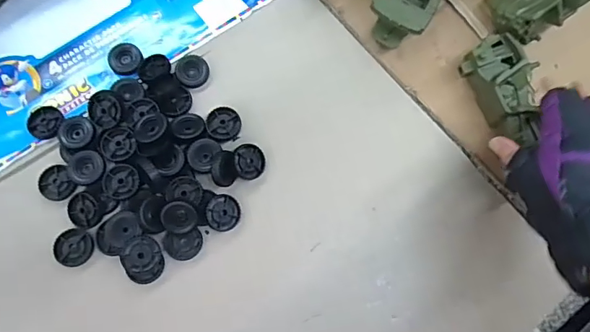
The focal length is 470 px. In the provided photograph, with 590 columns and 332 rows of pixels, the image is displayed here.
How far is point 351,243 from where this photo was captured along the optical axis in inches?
22.98

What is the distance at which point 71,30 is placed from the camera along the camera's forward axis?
29.25 inches

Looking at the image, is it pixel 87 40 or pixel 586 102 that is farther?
pixel 87 40

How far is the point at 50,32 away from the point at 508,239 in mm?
715

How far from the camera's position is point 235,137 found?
61.4 cm

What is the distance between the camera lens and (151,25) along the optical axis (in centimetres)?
66.3

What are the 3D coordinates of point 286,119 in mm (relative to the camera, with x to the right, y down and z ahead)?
(-11, -61, 620)

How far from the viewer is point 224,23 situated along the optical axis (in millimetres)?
667

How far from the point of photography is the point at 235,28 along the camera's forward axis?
2.175ft

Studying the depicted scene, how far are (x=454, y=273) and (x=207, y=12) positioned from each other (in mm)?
481

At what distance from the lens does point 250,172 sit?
589 millimetres

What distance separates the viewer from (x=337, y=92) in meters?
0.634

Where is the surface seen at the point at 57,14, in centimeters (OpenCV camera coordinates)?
(-36.8, -23.4, 72.6)

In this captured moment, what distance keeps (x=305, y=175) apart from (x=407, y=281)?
178mm

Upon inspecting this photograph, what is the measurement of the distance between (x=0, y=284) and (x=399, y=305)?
1.575ft

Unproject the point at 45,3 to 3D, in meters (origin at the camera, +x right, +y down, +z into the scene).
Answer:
(-0.380, -0.247, 0.712)

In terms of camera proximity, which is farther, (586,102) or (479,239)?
(479,239)

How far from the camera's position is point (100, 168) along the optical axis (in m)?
0.583

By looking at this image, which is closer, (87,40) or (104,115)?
(104,115)

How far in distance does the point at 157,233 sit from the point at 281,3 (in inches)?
14.24

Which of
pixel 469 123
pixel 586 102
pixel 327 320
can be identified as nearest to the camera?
pixel 586 102

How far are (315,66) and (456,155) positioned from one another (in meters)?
0.221

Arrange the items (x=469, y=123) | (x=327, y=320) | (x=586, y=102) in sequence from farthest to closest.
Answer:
(x=469, y=123) → (x=327, y=320) → (x=586, y=102)
